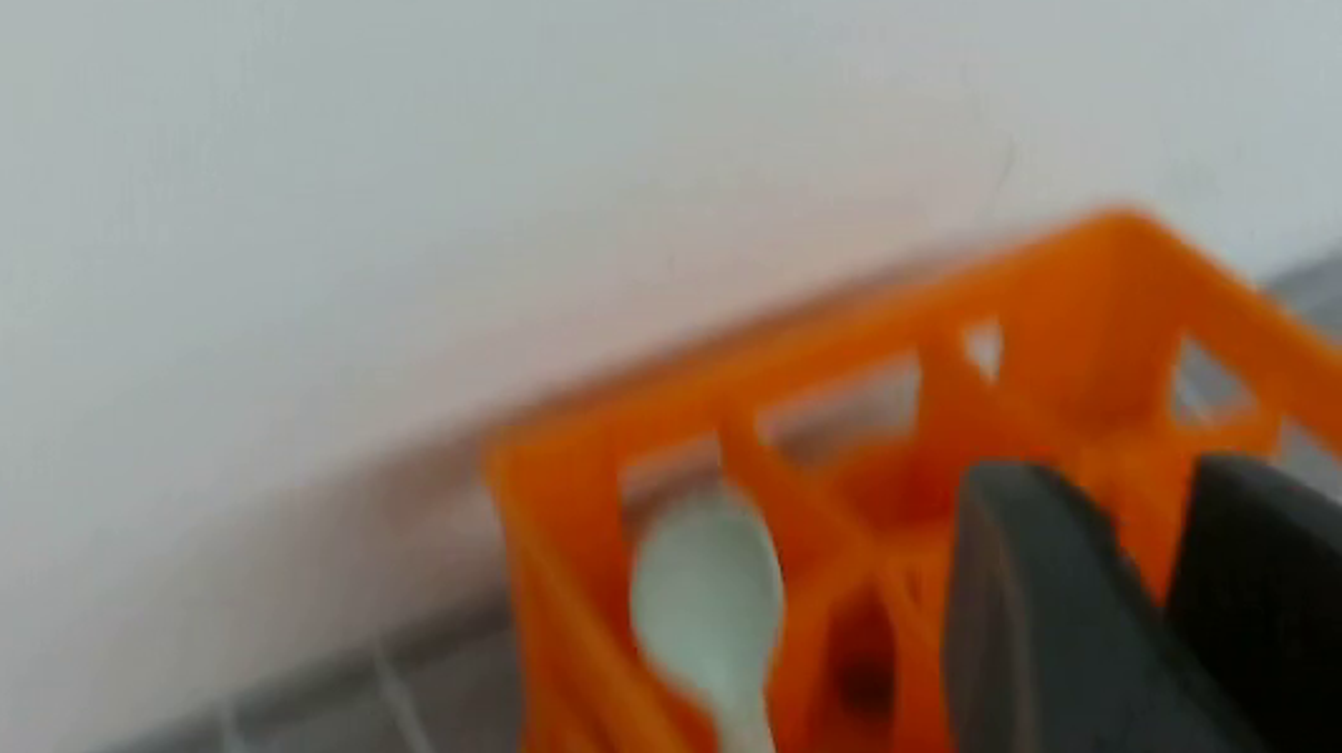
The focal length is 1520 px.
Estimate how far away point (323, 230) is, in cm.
38.6
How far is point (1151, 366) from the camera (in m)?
0.44
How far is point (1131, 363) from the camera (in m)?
0.45
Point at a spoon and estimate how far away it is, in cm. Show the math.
Pixel: (706, 577)
Edges: (633, 627), (779, 627)
Size in pixels = 779 - 633 = 146 px
True size ≈ 3.4 cm
Depth = focal length · true size / size in pixels = 1520 · 3.4 / 146 = 35.4 cm
